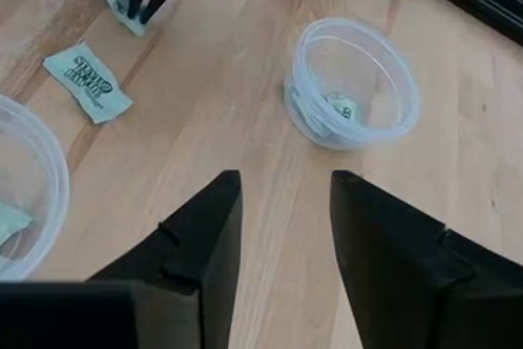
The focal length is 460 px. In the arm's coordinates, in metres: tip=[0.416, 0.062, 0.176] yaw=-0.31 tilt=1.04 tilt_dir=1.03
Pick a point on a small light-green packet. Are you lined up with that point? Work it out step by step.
Small light-green packet: pixel (76, 69)
Where the gripper would land if it went straight down: (134, 330)
Gap right in the image: about -0.063 m
Gap up in the image: about 0.155 m
Image right, in the arm's axes = (cos(yaw), sin(yaw)) = (cos(-0.31), sin(-0.31)) = (0.952, -0.305)
Image up, in the arm's axes = (-sin(yaw), cos(yaw)) = (0.305, 0.952)
Move = gap right * image right + gap up * image up = -0.063 * (0.952, -0.305) + 0.155 * (0.305, 0.952) = (-0.013, 0.167) m
New position = tip + move = (0.416, 0.062) + (-0.013, 0.167) = (0.403, 0.229) m
Distance to move = sqrt((-0.013)^2 + 0.167^2) = 0.168 m
Lined up (within 0.02 m)? 0.168 >= 0.02, so no
